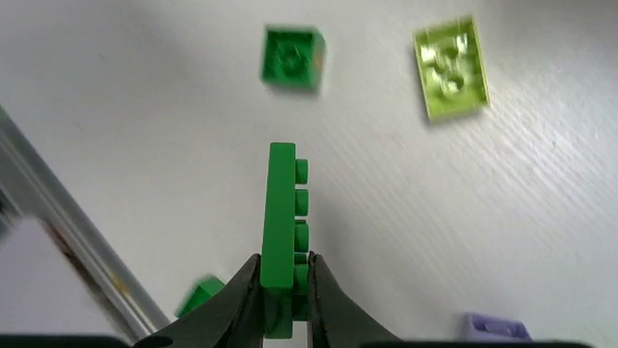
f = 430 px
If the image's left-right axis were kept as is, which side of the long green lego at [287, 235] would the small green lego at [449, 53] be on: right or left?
Right
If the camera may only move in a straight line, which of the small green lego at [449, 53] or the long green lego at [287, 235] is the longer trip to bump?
The small green lego
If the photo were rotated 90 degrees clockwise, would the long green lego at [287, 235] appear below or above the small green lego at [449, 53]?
Above
